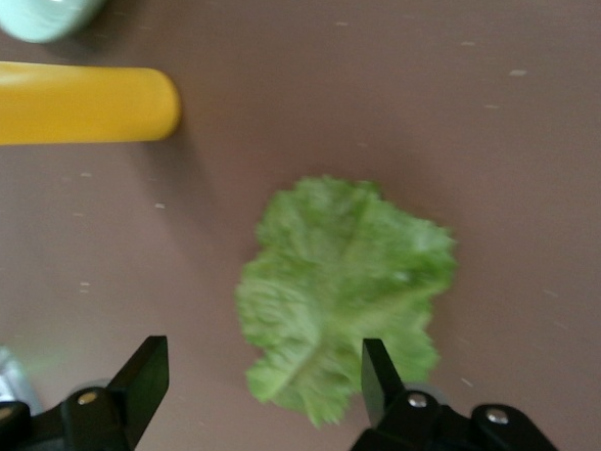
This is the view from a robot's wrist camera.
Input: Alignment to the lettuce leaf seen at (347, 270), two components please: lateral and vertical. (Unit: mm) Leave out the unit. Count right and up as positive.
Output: 39, 22
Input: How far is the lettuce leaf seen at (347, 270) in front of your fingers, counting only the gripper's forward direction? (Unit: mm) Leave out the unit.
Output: 46
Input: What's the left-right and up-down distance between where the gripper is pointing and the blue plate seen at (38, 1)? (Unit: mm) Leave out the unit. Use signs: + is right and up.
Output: -185, 202
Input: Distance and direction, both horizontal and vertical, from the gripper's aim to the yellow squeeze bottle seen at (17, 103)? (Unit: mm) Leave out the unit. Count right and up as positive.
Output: -115, 105
